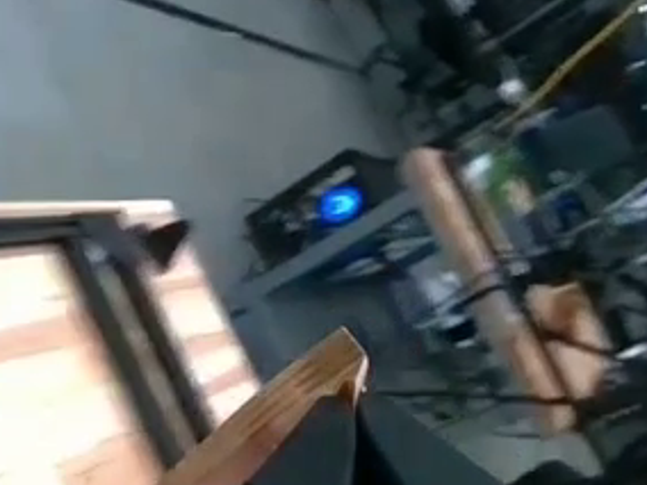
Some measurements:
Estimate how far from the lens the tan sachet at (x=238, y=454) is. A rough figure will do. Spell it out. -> twelve centimetres
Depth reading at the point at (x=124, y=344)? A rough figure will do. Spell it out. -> sixty-five centimetres
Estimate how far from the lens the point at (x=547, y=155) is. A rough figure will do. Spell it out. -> three hundred seventy-three centimetres
